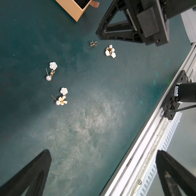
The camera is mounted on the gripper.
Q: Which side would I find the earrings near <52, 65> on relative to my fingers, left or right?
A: Left.
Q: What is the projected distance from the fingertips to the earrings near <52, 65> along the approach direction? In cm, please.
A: 12.1 cm.
